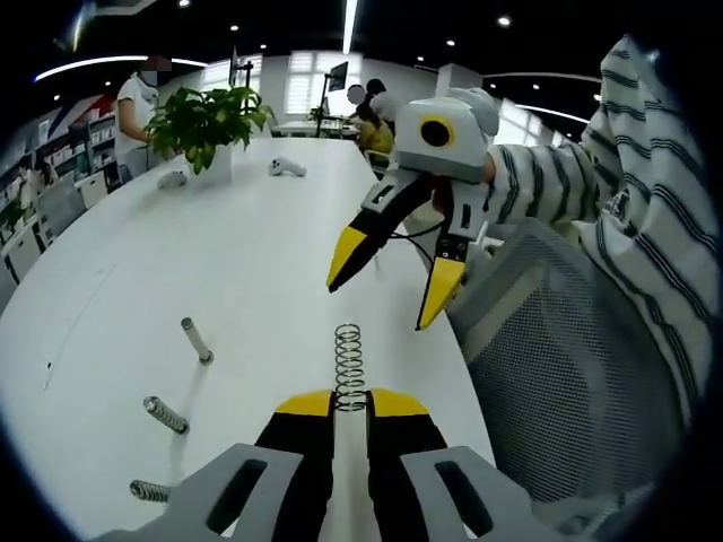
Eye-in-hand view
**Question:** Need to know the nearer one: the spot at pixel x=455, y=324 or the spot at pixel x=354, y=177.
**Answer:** The spot at pixel x=455, y=324

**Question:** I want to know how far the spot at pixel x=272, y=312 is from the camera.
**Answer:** 266mm

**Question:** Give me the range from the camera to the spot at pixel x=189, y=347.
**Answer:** 207mm

